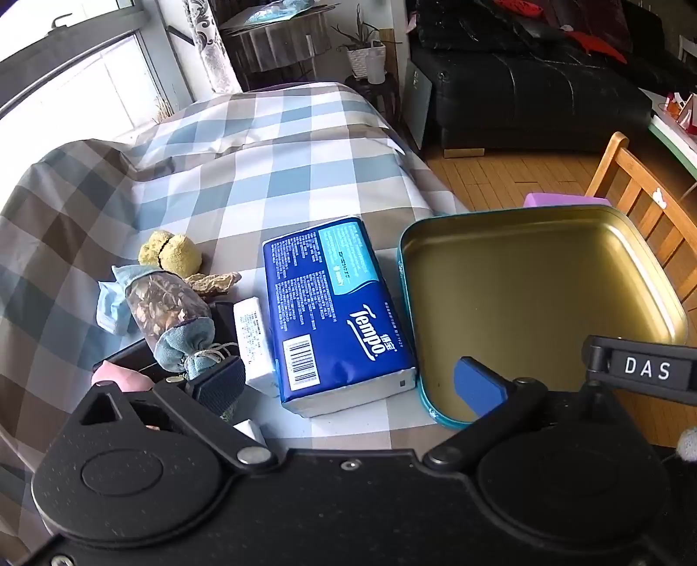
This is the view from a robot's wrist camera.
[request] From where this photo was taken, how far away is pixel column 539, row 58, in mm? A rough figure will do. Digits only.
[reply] 849
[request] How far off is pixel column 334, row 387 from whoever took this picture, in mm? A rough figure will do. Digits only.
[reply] 202
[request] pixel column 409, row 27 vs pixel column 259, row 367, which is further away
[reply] pixel column 409, row 27
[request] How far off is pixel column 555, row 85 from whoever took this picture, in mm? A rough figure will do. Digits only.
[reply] 742
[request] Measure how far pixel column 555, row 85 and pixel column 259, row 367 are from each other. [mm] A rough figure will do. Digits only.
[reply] 1127
